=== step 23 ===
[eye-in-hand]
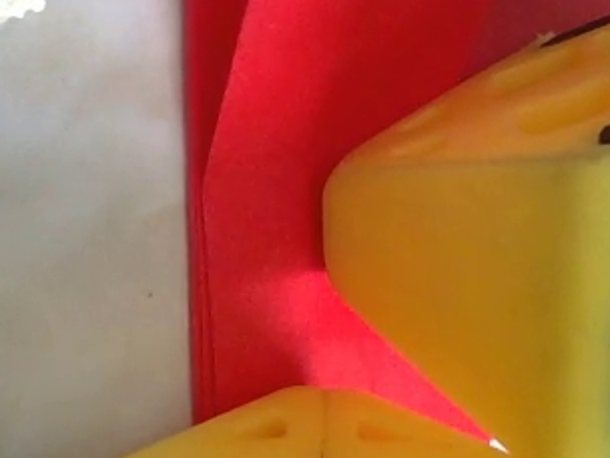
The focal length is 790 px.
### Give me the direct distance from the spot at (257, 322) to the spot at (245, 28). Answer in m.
0.032 m

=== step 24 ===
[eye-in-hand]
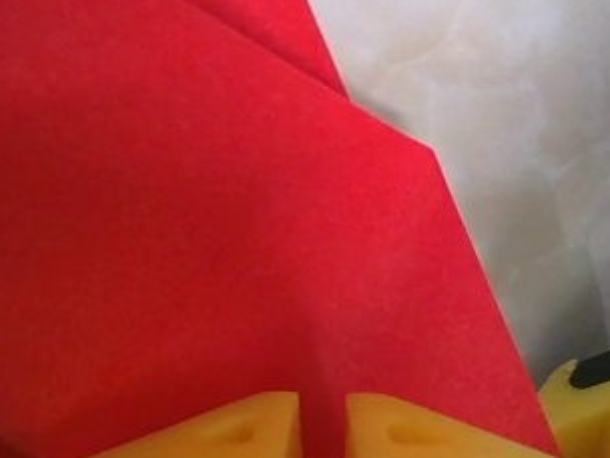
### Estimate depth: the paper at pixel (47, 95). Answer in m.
0.068 m

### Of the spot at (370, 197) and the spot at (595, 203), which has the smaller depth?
The spot at (370, 197)

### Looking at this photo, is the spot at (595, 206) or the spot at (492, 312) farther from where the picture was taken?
The spot at (595, 206)

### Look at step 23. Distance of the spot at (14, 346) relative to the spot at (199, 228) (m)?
0.021 m

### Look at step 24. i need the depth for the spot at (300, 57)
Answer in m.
0.087 m

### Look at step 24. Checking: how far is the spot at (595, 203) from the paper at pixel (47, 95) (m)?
0.102 m

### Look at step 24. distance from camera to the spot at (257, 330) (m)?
0.088 m

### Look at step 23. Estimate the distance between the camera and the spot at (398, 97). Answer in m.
0.098 m

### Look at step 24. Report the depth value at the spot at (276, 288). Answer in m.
0.088 m

